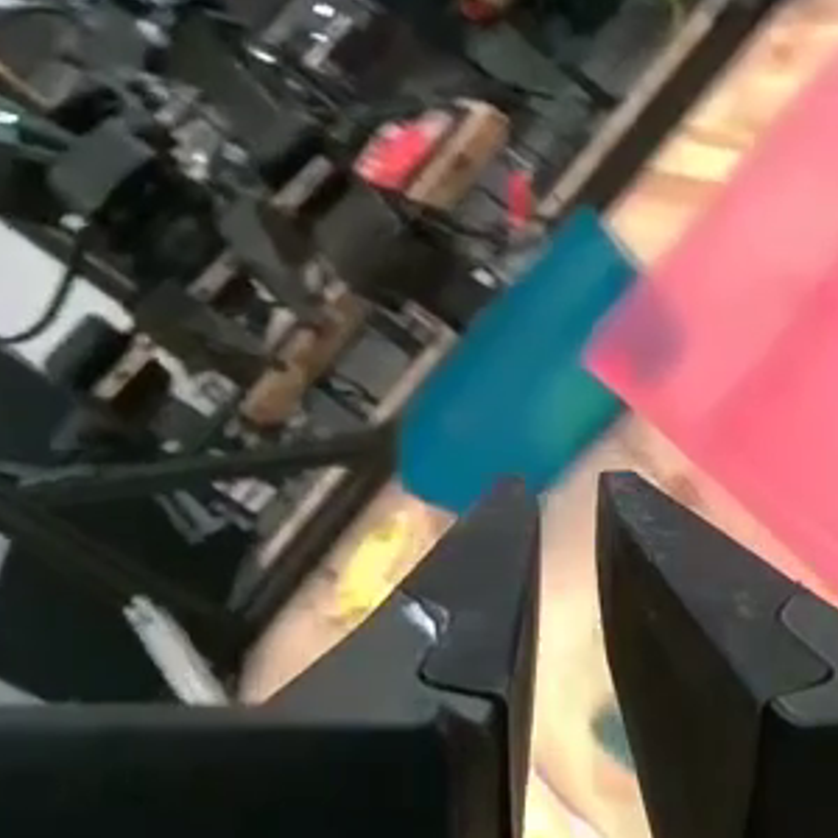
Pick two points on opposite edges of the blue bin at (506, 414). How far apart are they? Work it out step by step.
Physical size ≈ 17.6 cm
Edges: (423, 499), (636, 270)
Size in pixels = √((636 - 423)² + (499 - 270)²) = 313 px
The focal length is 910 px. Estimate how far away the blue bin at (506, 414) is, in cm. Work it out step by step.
Depth = focal length × physical size / size in pixels = 910 × 17.6 / 313 = 51.2 cm
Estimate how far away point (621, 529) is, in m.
0.09
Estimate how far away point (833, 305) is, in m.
0.41
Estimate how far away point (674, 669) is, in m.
0.08
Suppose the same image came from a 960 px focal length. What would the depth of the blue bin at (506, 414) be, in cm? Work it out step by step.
Depth = focal length × physical size / size in pixels = 960 × 17.6 / 313 = 54.0 cm
